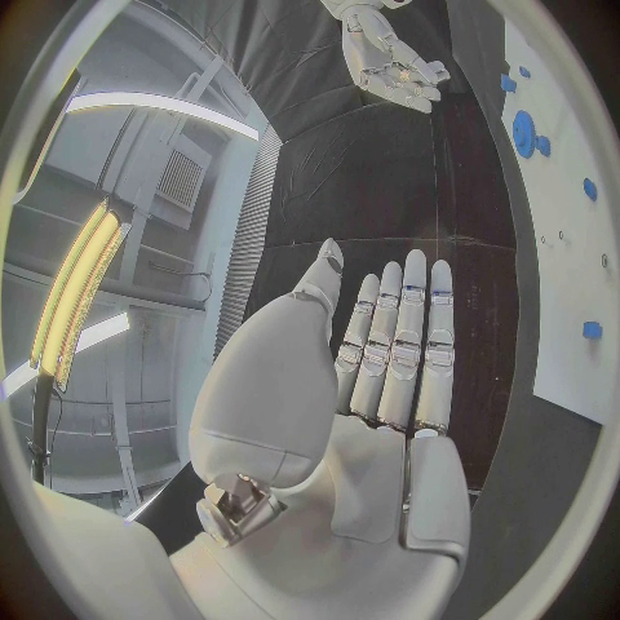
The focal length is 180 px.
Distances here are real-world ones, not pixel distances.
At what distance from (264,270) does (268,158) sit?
0.98 metres

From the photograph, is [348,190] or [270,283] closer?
[348,190]

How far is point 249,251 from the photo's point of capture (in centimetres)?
132.7

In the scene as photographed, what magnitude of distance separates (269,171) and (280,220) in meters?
0.56

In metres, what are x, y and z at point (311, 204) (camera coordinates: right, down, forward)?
(-0.003, -0.513, 0.990)

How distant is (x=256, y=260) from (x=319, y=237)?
0.56 metres

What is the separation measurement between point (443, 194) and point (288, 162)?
3.684 ft

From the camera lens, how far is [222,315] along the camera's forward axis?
1.46 m

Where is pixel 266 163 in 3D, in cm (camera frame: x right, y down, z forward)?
(-43.0, -111.2, 140.9)

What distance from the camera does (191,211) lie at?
5.984 feet

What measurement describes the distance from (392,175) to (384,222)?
22.0cm

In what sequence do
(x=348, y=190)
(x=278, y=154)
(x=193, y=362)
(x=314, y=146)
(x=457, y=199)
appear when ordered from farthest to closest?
(x=193, y=362), (x=278, y=154), (x=314, y=146), (x=348, y=190), (x=457, y=199)

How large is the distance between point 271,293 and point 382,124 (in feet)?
3.51

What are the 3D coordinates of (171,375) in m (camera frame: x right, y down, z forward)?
(-1.791, 0.657, 1.756)

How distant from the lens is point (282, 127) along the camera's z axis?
1.12m

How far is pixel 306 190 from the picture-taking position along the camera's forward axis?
1035 mm

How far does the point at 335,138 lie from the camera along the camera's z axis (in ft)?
3.10

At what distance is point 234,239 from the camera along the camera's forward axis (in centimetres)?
151.4

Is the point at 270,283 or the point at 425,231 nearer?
the point at 425,231

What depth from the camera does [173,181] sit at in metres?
1.46

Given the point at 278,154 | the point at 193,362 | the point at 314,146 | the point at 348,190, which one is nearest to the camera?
the point at 348,190

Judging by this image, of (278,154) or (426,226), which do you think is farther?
(278,154)

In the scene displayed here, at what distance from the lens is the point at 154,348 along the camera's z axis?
1.49m
